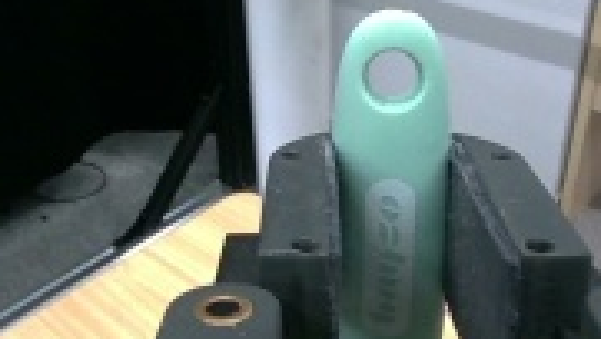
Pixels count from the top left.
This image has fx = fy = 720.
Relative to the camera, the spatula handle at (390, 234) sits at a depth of 10 cm.
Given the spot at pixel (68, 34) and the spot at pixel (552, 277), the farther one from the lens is the spot at pixel (68, 34).
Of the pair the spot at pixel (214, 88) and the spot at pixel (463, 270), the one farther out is the spot at pixel (214, 88).
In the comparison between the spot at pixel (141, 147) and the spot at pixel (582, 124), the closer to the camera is the spot at pixel (582, 124).
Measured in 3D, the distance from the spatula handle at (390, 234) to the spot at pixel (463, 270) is 1 cm.
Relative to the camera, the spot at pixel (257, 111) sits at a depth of 18 cm.
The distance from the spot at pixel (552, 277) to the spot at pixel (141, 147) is 205 cm.
